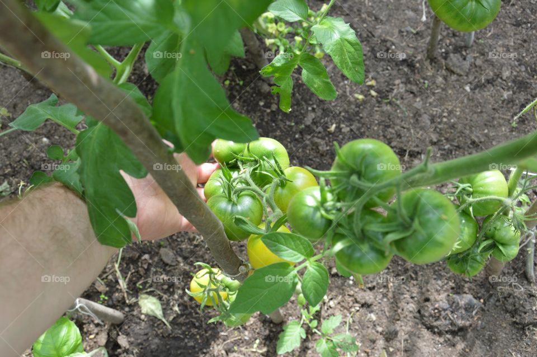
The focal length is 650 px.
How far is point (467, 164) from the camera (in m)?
0.568
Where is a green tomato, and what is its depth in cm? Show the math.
Location: (427, 226)
Opposite edges: (424, 263), (429, 189)
Size in the image = √((429 − 424)² + (263 − 189)²) = 74 px
True size ≈ 6.7 cm
Distance from the camera = focal length × true size ÷ size in the image = 650 × 6.7 ÷ 74 = 58.9 cm
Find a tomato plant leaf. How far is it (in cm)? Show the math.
Location: (107, 181)
Opposite edges: (99, 123), (117, 247)
Size in the image = √((117 − 99)² + (247 − 123)²) = 125 px
True size ≈ 12.3 cm
Distance from the camera = focal length × true size ÷ size in the image = 650 × 12.3 ÷ 125 = 64.0 cm
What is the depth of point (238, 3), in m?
0.517
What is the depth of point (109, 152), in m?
0.634
